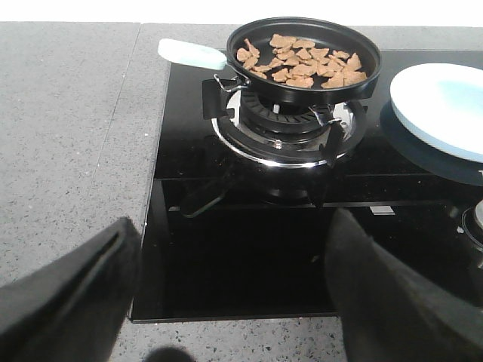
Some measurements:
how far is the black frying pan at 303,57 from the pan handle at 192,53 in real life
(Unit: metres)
Roughly 0.141 metres.
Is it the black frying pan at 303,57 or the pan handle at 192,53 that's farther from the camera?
The black frying pan.
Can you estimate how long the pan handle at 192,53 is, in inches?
Roughly 2.4 inches.
